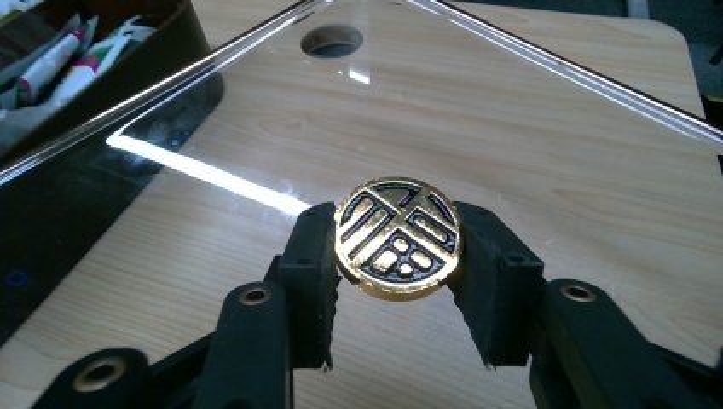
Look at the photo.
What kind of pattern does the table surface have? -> The table has a wood-grain pattern.
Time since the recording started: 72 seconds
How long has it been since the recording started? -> 72 seconds
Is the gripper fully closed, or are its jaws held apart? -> Its jaws are held apart by a round object gripped between them.
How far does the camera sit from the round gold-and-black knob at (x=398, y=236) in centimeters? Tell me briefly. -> The distance between the lens and the round gold-and-black knob at (x=398, y=236) is 8.7 cm.
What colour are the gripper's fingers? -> Black or very dark grey
